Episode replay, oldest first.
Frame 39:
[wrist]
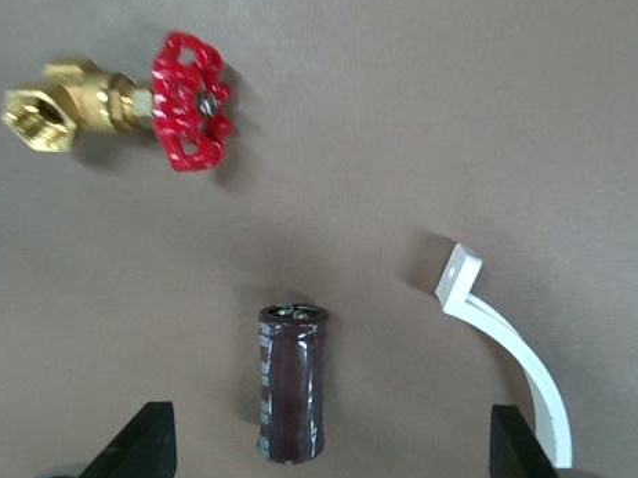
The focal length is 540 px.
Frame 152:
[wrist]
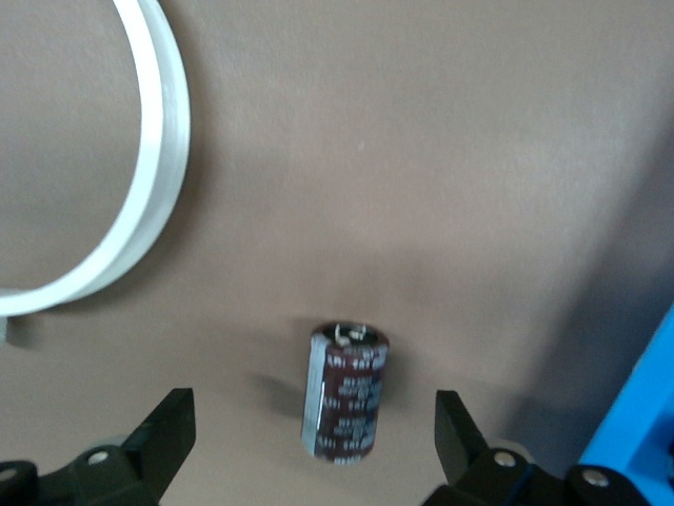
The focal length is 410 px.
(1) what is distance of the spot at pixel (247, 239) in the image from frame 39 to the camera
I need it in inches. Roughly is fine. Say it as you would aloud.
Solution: Nine inches
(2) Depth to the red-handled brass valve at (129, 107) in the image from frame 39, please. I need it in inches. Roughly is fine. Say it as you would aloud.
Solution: Eight inches
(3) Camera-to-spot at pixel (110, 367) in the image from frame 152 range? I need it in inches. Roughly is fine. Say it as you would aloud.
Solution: Seven inches
